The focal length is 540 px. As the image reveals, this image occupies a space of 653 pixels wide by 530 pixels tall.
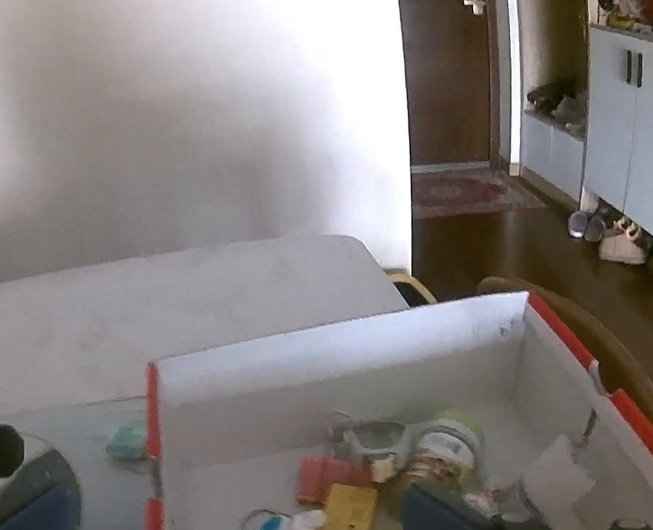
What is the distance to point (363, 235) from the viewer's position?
150.3 cm

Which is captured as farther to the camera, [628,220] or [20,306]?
[628,220]

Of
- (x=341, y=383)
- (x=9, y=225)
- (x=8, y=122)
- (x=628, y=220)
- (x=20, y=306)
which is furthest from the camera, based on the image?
(x=628, y=220)

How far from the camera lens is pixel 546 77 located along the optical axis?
275.5cm

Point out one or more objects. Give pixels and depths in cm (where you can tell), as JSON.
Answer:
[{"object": "astronaut keyring toy", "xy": [285, 529]}, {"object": "green-lidded jar", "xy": [447, 446], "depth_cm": 33.4}, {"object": "red-pink pack", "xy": [324, 479], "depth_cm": 34.6}]

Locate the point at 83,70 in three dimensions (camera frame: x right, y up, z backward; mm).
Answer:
(-555, 495, -1142)

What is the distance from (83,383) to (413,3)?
2756 mm

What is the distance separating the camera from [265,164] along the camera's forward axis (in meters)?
1.356

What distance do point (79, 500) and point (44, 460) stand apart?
58 millimetres

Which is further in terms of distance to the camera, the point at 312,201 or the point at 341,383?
the point at 312,201

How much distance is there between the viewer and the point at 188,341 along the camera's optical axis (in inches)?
21.00

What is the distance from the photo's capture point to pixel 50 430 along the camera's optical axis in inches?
16.70

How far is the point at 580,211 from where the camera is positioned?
95.68 inches

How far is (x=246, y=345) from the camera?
0.345m

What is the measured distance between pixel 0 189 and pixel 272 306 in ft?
3.404

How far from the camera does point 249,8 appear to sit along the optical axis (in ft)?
3.836

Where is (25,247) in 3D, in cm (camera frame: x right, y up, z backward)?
(-80.8, 7.5, -130.2)

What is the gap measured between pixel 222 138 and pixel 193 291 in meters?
0.772
